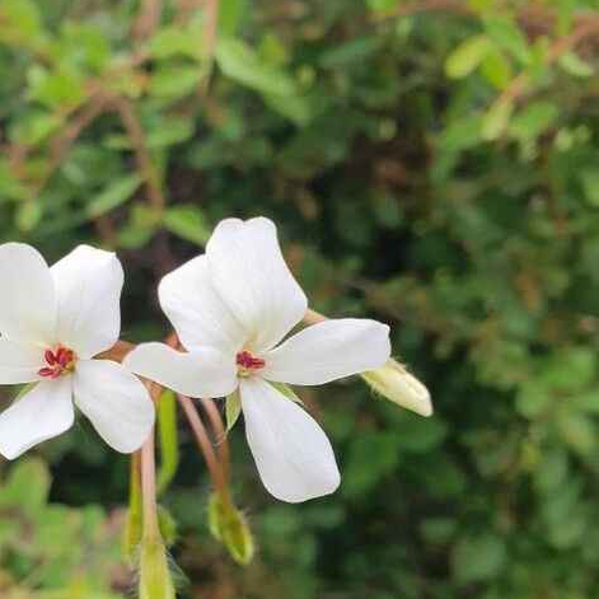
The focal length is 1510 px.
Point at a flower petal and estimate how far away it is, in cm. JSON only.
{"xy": [254, 280], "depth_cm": 25.1}
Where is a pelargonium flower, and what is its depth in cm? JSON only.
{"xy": [256, 352], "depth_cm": 26.2}
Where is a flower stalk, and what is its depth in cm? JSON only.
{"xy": [155, 569], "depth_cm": 27.6}
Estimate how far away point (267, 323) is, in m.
0.258
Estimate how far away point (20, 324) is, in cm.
26.0
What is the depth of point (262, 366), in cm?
26.1
